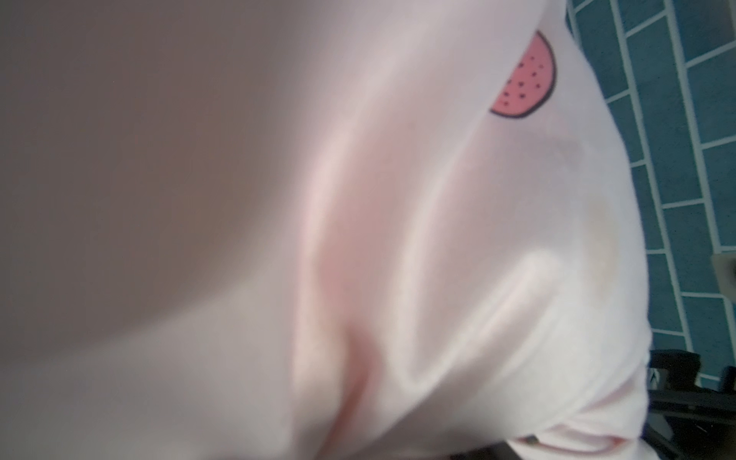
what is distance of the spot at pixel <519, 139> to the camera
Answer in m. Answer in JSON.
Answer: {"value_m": 0.061}
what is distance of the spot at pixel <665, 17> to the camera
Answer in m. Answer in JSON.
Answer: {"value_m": 0.298}
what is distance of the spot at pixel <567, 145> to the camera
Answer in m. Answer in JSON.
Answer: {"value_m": 0.068}
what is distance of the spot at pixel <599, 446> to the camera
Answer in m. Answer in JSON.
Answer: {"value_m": 0.102}
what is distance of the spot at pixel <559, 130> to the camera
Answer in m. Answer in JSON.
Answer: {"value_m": 0.067}
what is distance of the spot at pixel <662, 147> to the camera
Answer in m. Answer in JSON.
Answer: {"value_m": 0.338}
